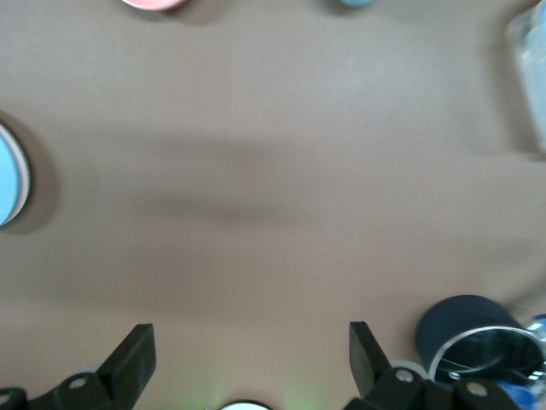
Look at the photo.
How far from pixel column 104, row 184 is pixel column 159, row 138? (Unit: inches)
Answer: about 4.8 inches
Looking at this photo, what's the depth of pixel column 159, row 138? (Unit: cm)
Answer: about 49.4 centimeters
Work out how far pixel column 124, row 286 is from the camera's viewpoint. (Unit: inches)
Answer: about 22.7 inches
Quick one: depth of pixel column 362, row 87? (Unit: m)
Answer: about 0.451 meters
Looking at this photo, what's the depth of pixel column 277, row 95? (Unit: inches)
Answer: about 18.2 inches
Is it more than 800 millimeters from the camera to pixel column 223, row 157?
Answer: no
